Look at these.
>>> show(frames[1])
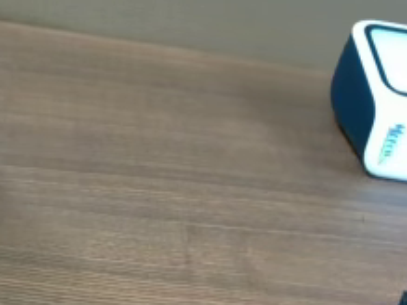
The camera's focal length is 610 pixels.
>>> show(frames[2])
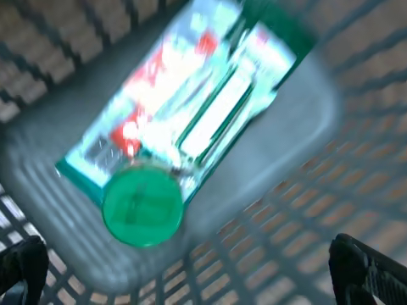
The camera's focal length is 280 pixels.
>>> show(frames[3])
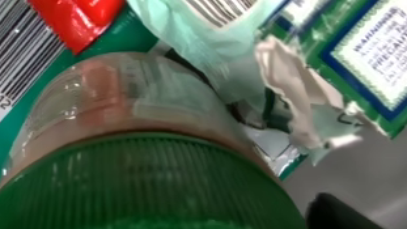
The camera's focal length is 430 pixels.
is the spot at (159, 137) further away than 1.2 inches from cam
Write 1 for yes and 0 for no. 1
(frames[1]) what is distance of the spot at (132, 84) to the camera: 21.3 inches
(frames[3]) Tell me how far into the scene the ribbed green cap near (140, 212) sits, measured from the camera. 2.2 inches
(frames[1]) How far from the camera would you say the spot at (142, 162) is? 17.4 inches
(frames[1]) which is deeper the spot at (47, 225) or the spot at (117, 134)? the spot at (117, 134)
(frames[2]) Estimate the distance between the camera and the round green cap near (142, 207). 8.5 inches
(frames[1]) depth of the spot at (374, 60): 20.2 inches
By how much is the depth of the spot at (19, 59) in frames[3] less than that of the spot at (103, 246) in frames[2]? 7.1 inches
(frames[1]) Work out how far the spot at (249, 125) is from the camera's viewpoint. 20.9 inches
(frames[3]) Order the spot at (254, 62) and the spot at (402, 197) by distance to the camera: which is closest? the spot at (254, 62)
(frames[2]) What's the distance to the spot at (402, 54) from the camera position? 9.2 inches
